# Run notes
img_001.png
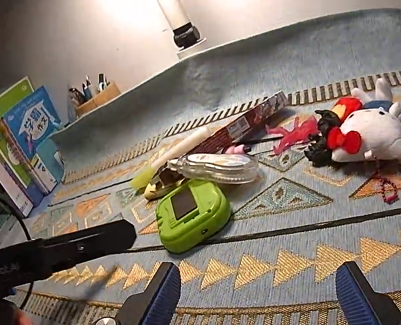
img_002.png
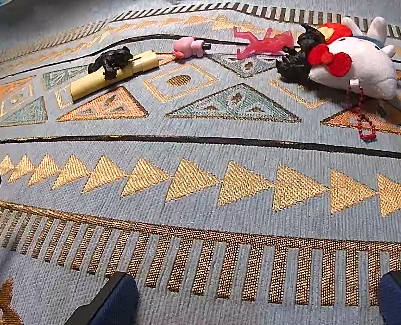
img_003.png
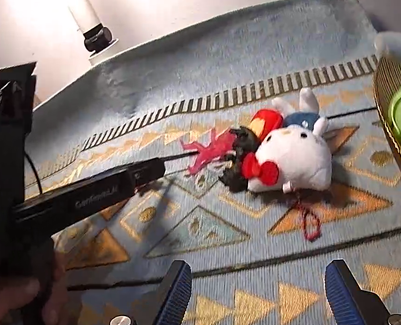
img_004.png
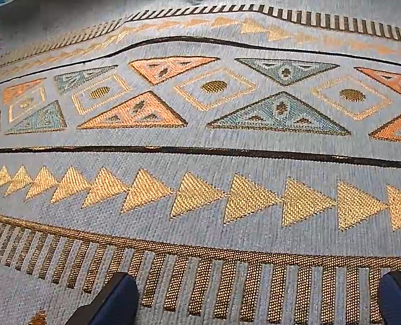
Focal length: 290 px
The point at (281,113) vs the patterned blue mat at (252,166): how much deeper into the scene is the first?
0.026 m.
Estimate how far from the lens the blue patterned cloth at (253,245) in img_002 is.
0.118 m.
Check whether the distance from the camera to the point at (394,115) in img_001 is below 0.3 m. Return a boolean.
True
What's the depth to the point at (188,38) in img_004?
0.243 m.
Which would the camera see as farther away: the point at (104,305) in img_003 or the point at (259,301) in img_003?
The point at (104,305) in img_003.
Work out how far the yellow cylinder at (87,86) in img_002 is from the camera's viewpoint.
0.223 m.
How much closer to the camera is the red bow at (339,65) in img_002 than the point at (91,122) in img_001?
0.320 m.
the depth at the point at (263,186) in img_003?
0.189 m.
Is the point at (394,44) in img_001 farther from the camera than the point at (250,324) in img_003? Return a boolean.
True
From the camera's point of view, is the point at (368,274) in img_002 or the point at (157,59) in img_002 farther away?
The point at (157,59) in img_002.
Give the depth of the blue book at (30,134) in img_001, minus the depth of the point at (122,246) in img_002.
0.436 m.
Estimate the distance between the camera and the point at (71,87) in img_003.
0.340 m.
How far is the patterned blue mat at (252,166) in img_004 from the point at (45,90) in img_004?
0.236 m.
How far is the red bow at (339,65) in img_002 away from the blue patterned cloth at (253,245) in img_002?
0.121 m.
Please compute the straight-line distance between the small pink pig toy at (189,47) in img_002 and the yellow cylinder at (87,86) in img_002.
0.091 m.
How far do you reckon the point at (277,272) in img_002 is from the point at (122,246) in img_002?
0.072 m.
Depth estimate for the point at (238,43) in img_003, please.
0.315 m.
